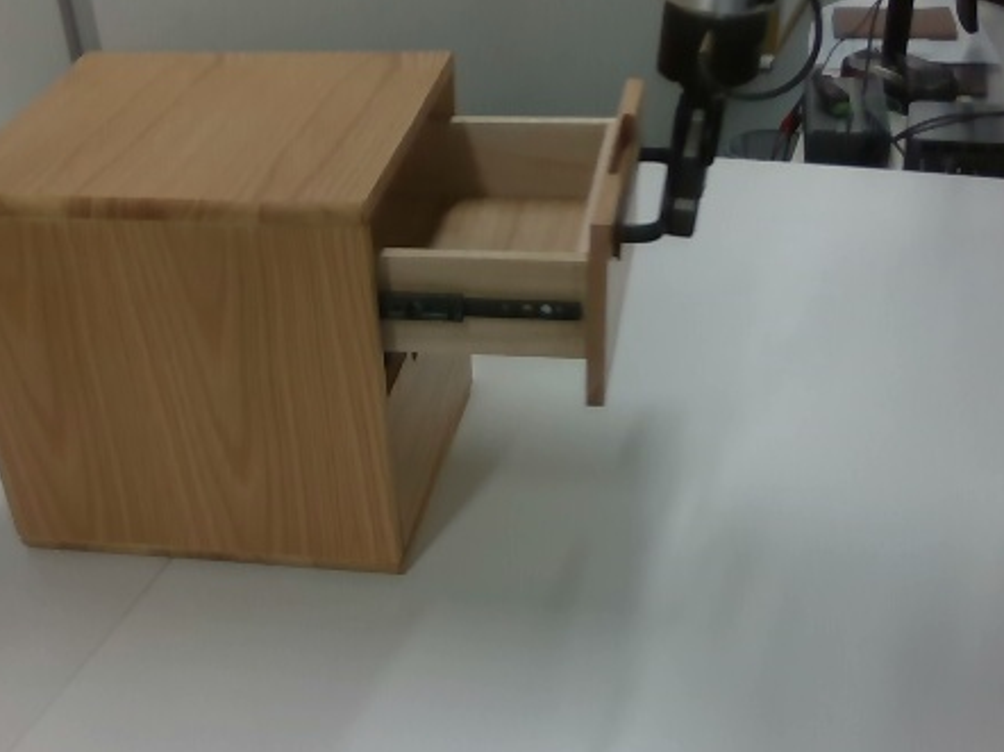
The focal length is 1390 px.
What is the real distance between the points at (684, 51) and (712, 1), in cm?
4.3
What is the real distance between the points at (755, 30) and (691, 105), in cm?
6.6
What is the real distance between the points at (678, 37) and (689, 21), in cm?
1.4
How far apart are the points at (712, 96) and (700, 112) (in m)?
0.014
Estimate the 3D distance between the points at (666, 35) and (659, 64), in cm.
2.3
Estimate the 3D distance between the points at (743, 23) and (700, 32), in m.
0.032
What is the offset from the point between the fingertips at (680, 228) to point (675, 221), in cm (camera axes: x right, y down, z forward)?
-0.7, -0.2, -1.8
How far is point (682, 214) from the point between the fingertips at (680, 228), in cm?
2.4
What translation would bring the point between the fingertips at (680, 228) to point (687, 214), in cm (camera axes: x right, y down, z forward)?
0.1, -0.6, -2.4
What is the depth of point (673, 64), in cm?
99.6
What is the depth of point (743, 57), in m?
0.985
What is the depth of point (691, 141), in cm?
100.3
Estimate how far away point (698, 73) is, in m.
0.989
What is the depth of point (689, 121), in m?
1.008
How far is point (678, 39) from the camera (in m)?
0.986
